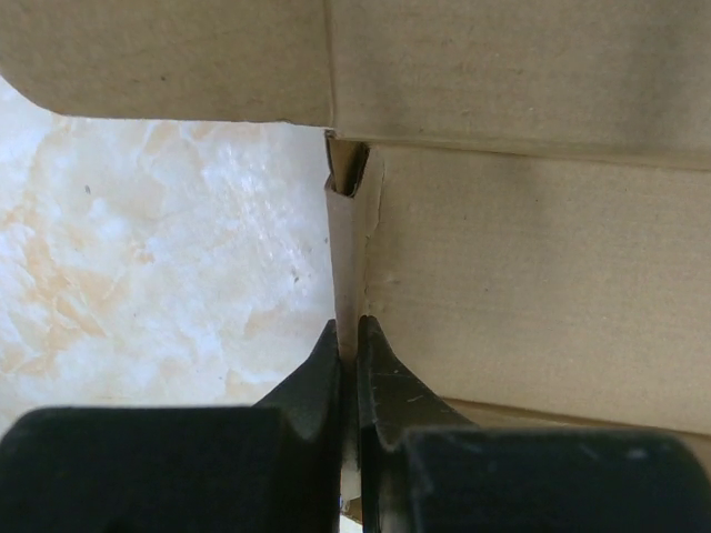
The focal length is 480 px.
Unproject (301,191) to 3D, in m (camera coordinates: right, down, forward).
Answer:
(-0.017, -0.023, 0.149)

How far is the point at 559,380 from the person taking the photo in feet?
0.527

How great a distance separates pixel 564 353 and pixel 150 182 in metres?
0.147

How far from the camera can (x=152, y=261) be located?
17.1 cm

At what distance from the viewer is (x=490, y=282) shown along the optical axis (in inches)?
5.91

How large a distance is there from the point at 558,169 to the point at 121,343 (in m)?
0.170

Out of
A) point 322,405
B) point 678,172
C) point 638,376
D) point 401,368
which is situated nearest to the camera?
point 322,405

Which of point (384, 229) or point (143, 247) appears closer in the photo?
point (384, 229)

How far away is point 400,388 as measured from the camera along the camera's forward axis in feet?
0.298

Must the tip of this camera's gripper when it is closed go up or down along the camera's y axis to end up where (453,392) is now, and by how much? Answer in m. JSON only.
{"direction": "down", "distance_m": 0.025}

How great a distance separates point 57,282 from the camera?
18.2 cm

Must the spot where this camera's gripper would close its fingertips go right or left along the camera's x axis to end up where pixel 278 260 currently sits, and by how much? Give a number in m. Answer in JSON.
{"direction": "left", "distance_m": 0.026}

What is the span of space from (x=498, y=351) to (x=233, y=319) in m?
0.094

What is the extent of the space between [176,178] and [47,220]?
0.185ft

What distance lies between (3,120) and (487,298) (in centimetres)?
16.9

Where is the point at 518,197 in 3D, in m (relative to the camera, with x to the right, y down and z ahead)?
(0.046, -0.020, 0.137)

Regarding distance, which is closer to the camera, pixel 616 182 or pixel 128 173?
pixel 616 182

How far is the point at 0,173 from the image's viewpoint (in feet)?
0.545

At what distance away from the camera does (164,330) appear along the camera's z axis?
0.183 meters

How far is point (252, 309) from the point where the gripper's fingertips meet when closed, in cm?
4.3

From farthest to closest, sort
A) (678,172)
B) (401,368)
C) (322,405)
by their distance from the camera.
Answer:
(678,172)
(401,368)
(322,405)

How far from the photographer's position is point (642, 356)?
0.151m

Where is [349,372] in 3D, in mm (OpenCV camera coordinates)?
(-1, 23, 106)

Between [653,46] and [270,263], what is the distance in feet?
0.393

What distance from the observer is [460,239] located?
0.146 meters

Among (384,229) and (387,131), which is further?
(384,229)

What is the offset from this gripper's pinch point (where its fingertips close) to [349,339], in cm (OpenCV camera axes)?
(-0.1, -0.1, -3.1)
